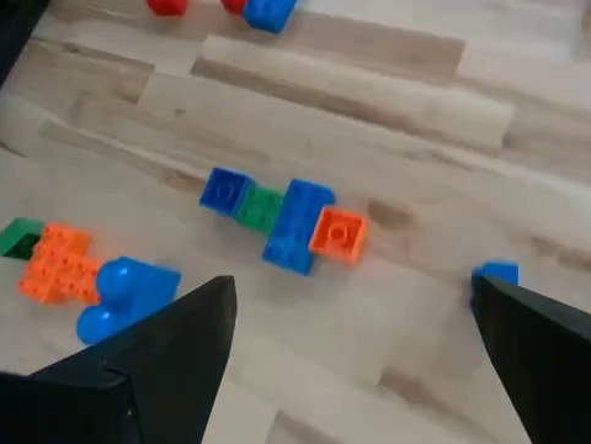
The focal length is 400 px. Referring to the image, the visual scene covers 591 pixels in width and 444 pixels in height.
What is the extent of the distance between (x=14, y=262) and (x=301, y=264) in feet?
0.943

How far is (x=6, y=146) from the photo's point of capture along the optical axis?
0.430 m

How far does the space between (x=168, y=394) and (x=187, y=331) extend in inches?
0.46

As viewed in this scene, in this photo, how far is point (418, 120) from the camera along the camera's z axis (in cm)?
30.2

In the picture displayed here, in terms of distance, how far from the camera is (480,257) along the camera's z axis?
0.265 meters

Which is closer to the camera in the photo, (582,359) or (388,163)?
(582,359)

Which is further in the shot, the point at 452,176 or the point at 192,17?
the point at 192,17

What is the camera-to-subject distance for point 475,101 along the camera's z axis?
292 millimetres

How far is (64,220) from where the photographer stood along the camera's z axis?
1.255 feet

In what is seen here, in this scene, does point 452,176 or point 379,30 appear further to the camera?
point 379,30

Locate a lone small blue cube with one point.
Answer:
[496,275]

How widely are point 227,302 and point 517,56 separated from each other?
0.991 feet

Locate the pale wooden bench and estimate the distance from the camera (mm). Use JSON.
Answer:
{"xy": [413, 136], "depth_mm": 300}

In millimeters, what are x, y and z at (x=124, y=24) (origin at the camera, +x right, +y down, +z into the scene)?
(-174, -203, 421)

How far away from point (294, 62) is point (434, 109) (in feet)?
0.418

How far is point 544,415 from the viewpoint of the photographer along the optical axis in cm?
7.6

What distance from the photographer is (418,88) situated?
1.011 feet

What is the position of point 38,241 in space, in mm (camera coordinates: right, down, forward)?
(-225, 17, 365)

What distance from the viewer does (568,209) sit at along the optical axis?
255 millimetres
